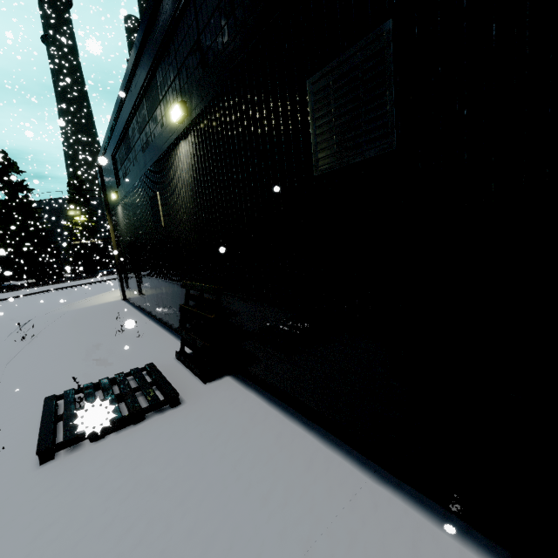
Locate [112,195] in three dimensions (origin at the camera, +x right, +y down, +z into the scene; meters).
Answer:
(-7.85, -3.94, 13.19)

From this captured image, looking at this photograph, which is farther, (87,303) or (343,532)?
(87,303)

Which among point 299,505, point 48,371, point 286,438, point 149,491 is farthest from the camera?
point 48,371

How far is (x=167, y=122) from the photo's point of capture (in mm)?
6594

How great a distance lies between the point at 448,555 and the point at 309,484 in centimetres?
132

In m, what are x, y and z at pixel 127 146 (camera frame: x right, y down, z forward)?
(-5.78, -5.05, 10.66)

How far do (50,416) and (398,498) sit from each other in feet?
17.5

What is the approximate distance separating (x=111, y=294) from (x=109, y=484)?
1912 cm

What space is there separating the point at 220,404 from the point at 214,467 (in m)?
1.37

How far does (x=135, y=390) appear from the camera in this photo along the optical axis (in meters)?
5.34

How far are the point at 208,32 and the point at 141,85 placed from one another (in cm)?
399

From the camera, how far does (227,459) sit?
357 cm

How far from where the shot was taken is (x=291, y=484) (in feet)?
10.2

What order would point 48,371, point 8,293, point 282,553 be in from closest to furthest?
point 282,553, point 48,371, point 8,293

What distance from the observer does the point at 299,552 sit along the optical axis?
96.3 inches

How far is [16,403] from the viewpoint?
5.62 meters

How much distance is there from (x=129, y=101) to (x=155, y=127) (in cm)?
222

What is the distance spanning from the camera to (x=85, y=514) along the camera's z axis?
3.01 meters

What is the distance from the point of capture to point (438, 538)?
7.99ft

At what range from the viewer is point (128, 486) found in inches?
130

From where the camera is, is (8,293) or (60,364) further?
(8,293)

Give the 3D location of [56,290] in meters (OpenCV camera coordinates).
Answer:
(-22.29, 1.18, 27.92)

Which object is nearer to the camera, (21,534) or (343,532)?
(343,532)
